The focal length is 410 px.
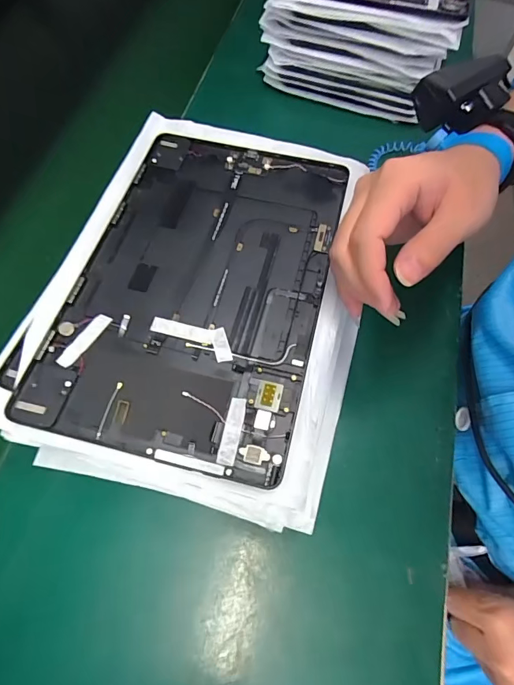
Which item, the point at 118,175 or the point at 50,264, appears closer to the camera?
the point at 118,175

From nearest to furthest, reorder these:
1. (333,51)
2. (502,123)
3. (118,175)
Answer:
1. (502,123)
2. (118,175)
3. (333,51)

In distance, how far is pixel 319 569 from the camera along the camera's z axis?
0.986 feet

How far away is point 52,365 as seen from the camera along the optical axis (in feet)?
0.866

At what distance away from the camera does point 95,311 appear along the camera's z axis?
28.1 cm

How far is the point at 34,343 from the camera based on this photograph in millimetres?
270

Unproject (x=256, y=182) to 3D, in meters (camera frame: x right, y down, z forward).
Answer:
(0.000, -0.133, 0.332)

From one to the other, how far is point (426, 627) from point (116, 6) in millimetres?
1335

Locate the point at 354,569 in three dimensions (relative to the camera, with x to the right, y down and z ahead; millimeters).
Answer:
(70, 160, 300)

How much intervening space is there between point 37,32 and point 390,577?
1214 mm

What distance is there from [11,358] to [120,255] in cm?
9.9

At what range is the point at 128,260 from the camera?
300 mm

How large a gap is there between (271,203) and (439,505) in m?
0.270

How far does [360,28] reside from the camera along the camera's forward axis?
0.416 meters

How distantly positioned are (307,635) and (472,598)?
0.121m

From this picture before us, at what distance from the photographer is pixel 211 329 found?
10.90 inches

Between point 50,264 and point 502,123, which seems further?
point 50,264

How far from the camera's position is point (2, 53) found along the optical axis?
86.8 cm

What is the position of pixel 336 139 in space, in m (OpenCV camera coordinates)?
(0.101, -0.259, 0.505)

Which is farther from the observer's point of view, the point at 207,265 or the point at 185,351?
the point at 207,265

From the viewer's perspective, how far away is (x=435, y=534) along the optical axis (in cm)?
31.0

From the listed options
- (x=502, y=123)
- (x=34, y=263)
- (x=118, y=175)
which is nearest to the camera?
(x=502, y=123)

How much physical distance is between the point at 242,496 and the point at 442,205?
19.8 cm
